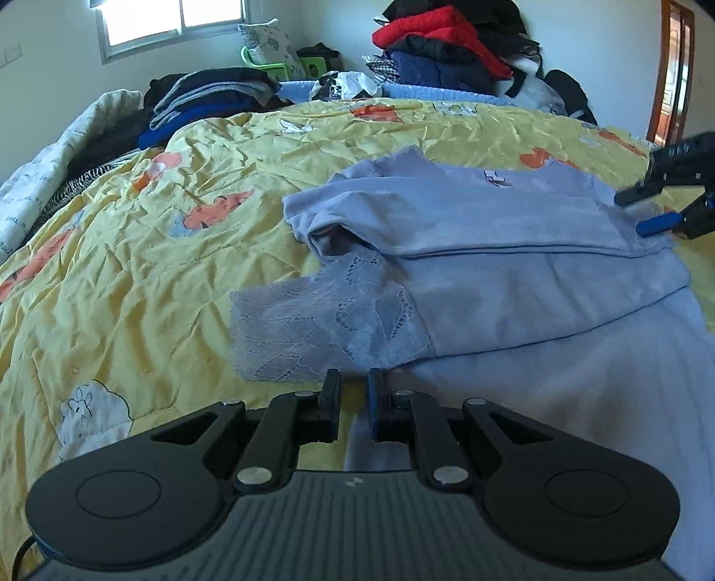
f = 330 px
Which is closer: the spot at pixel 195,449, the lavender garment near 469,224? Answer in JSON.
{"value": "spot at pixel 195,449"}
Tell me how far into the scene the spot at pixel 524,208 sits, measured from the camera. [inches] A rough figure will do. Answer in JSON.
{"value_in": 11}
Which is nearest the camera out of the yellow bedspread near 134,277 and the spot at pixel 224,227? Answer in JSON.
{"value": "yellow bedspread near 134,277"}
